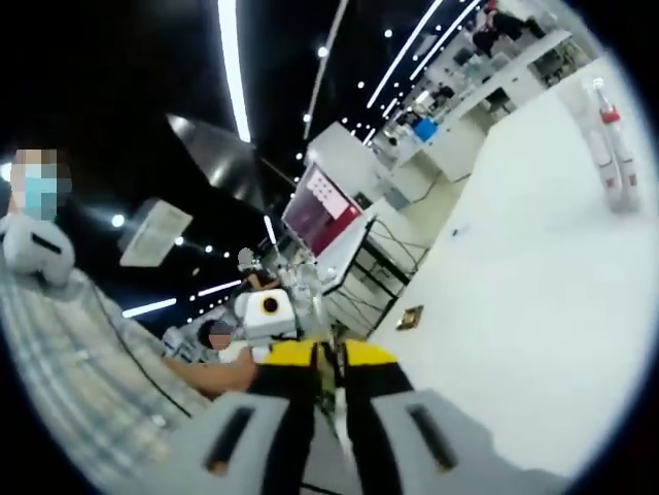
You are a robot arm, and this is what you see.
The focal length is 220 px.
**Question:** How far is the point at x=424, y=212 from where the picture was taken?
[A] 4375 millimetres
[B] 2904 millimetres
**Answer:** B

**Question:** what depth is the point at x=254, y=334 at
[A] 1024 millimetres
[B] 249 millimetres
[C] 505 millimetres
[D] 2080 millimetres
**Answer:** B

**Question:** Figure out whether the point at x=392, y=345 or the point at x=477, y=156 is nearer the camera.
[A] the point at x=477, y=156
[B] the point at x=392, y=345
**Answer:** B

**Question:** distance camera the point at x=339, y=69
[A] 1424 millimetres
[B] 2977 millimetres
[C] 681 millimetres
**Answer:** B

**Question:** what is distance of the point at x=504, y=166 to the camera
[A] 477 millimetres
[B] 832 millimetres
**Answer:** A

**Question:** Camera-to-point at x=450, y=341 range?
[A] 576 millimetres
[B] 282 millimetres
**Answer:** B

